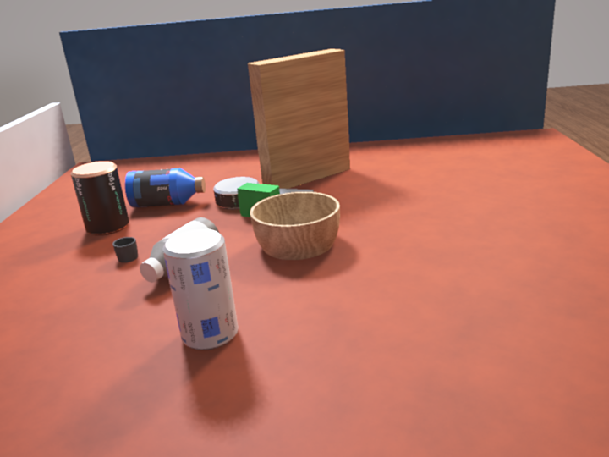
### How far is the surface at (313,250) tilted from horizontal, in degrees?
69 degrees

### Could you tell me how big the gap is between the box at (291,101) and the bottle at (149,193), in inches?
4.3 inches

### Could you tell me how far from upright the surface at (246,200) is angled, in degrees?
0 degrees

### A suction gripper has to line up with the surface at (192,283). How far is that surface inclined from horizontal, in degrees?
90 degrees

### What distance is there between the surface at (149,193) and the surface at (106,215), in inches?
4.1 inches

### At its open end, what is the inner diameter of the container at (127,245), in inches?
1.2 inches

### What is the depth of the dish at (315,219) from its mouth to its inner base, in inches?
2.0 inches

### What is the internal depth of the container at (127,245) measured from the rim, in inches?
0.9 inches

